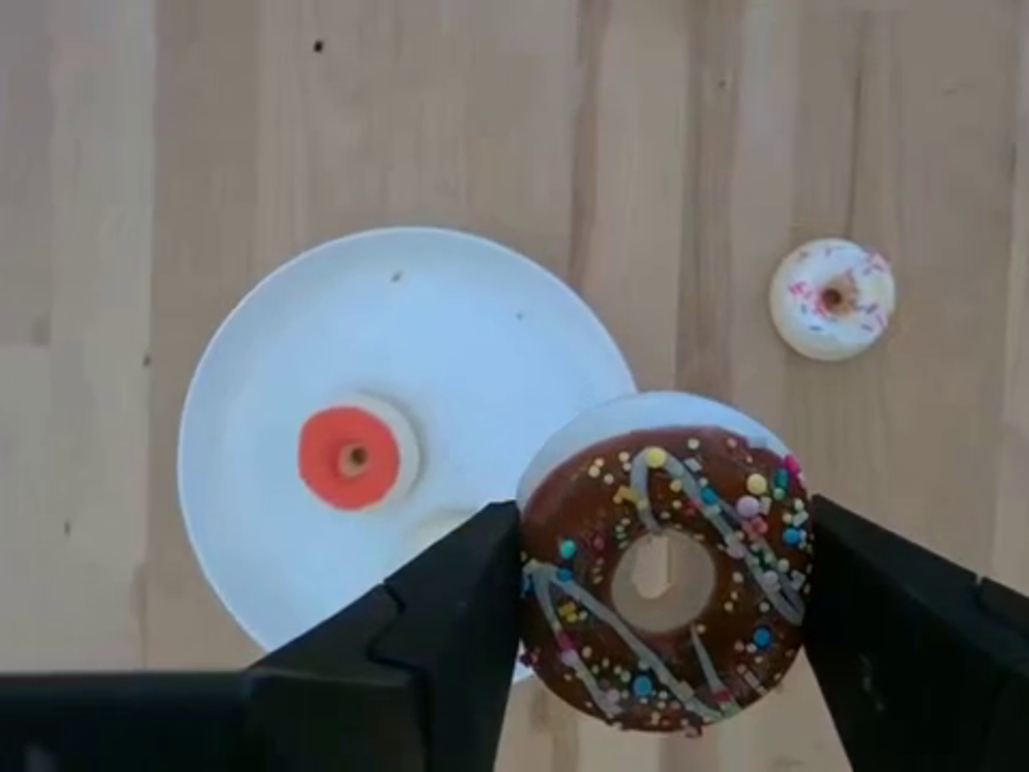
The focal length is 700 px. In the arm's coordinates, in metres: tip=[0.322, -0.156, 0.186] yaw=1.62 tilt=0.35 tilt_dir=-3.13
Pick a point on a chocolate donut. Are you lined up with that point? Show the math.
Chocolate donut: at (695, 483)
Where the gripper would land: (648, 514)
Error right in the picture ≈ 0.004 m
Error up in the picture ≈ 0.007 m
Picture right, in the arm's axes = (cos(yaw), sin(yaw)) = (cos(1.62), sin(1.62)) = (-0.049, 0.999)
Picture up, in the arm's axes = (-sin(yaw), cos(yaw)) = (-0.999, -0.049)
Move = error right × picture right + error up × picture up = 0.004 × (-0.049, 0.999) + 0.007 × (-0.999, -0.049) = (-0.007, 0.004) m
New position = tip + move = (0.322, -0.156) + (-0.007, 0.004) = (0.315, -0.152) m
Length of the move = √((-0.007)² + 0.004²) = 0.008 m
Lined up (within 0.02 m)? 0.008 < 0.02, so yes
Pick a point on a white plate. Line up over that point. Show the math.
White plate: at (410, 314)
Where the gripper would land: (648, 514)
Error right in the picture ≈ -0.083 m
Error up in the picture ≈ 0.052 m
Picture right, in the arm's axes = (cos(yaw), sin(yaw)) = (cos(1.62), sin(1.62)) = (-0.049, 0.999)
Picture up, in the arm's axes = (-sin(yaw), cos(yaw)) = (-0.999, -0.049)
Move = error right × picture right + error up × picture up = -0.083 × (-0.049, 0.999) + 0.052 × (-0.999, -0.049) = (-0.048, -0.085) m
New position = tip + move = (0.322, -0.156) + (-0.048, -0.085) = (0.274, -0.241) m
Length of the move = √((-0.048)² + (-0.085)²) = 0.098 m
Already lined up (within 0.02 m)? 0.098 ≥ 0.02, so no
